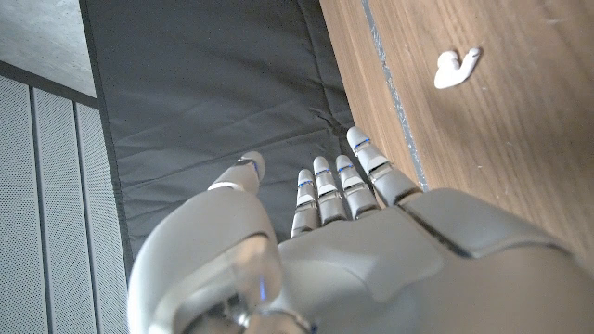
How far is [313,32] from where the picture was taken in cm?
56.6

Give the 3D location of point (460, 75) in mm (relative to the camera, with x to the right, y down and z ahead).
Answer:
(115, -61, 142)

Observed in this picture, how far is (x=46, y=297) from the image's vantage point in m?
1.01

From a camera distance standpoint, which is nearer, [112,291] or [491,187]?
[491,187]

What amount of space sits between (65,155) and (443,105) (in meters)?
1.70

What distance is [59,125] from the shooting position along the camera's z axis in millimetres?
1147

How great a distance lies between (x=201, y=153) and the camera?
2.110ft

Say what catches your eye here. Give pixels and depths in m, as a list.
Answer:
- AirPod [457,67]: 0.143 m

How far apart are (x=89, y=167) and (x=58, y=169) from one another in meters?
0.15

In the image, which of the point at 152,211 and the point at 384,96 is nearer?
the point at 384,96

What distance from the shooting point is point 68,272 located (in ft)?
3.61

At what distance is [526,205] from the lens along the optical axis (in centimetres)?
11.9

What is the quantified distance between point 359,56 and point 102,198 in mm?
1677

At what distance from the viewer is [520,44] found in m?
0.10

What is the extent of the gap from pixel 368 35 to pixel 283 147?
33.7 cm

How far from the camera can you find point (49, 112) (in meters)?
1.11

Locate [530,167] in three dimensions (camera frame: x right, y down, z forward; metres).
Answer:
(0.128, -0.003, 0.111)

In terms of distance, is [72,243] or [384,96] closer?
[384,96]
